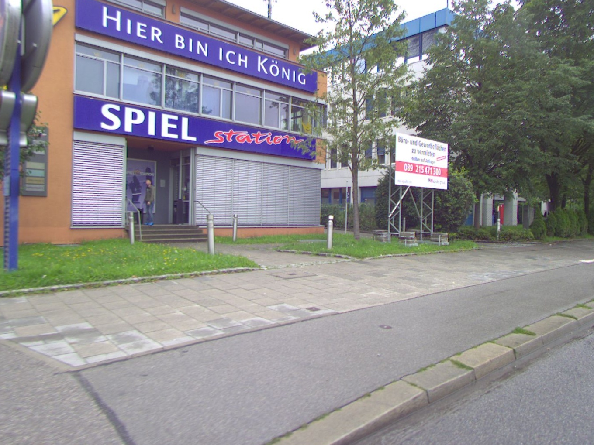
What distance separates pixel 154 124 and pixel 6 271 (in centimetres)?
1016

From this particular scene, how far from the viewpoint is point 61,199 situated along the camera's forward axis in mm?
13545

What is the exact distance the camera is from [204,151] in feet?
55.7

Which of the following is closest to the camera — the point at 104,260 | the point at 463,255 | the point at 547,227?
the point at 104,260

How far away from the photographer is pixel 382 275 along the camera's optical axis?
27.8 feet

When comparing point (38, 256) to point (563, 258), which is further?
point (563, 258)

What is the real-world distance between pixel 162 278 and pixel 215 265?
117cm

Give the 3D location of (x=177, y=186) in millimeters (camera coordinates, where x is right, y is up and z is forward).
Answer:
(-5135, 1461, 18343)

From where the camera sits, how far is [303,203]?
20799 mm

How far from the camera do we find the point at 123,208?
670 inches

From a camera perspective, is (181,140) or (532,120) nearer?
(181,140)

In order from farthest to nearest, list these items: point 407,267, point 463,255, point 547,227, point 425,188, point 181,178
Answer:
point 547,227 → point 181,178 → point 425,188 → point 463,255 → point 407,267

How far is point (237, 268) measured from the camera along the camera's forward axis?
816 cm

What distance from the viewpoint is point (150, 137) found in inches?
610

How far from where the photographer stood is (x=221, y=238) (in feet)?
52.4

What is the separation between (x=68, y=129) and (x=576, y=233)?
74.2 ft

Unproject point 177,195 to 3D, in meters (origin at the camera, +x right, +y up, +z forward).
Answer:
(-5.08, 1.11, 18.16)

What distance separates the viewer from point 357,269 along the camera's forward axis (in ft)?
29.7

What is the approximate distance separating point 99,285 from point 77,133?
30.6 feet

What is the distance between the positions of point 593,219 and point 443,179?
48.5 ft

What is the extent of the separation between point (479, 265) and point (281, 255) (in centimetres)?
489

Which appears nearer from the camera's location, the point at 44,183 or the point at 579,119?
the point at 44,183

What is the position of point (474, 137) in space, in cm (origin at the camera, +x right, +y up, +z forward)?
(774, 358, 1912)
